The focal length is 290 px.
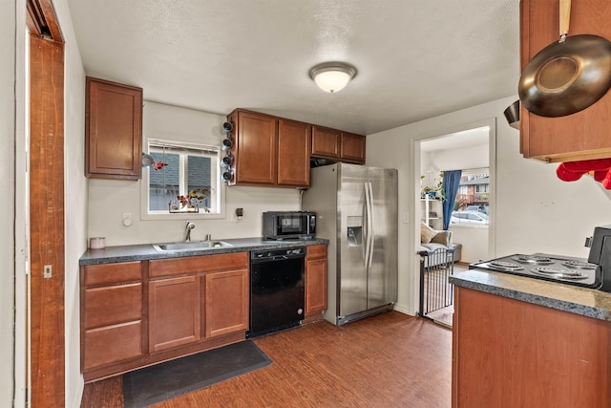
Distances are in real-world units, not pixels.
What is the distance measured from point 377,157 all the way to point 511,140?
1.61 metres

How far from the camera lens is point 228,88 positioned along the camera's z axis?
2574 mm

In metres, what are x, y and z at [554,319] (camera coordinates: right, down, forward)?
(1.02, 0.47, 1.21)

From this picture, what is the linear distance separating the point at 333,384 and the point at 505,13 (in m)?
2.58

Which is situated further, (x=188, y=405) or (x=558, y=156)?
(x=188, y=405)

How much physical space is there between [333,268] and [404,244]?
1011 millimetres

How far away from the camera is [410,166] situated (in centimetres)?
363

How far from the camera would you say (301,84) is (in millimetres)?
2480

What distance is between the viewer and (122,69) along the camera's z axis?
2225mm

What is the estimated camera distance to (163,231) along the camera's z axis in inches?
118

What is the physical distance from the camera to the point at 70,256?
5.45ft

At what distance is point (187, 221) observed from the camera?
123 inches

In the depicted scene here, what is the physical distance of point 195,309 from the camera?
102 inches

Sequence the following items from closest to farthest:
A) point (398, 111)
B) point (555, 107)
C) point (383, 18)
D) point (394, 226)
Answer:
point (555, 107)
point (383, 18)
point (398, 111)
point (394, 226)

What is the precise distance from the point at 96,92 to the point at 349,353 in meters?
3.06

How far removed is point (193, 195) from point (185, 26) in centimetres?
186

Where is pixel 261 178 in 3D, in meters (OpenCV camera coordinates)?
(-0.49, -0.28, 3.23)

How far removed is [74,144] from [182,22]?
3.27ft

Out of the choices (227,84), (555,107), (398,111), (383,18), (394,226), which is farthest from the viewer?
(394,226)

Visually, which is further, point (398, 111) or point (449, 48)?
point (398, 111)

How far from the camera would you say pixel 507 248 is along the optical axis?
9.06 feet

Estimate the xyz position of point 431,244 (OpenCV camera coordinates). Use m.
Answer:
(2.50, 0.80, 5.86)

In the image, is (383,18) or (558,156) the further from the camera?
(383,18)
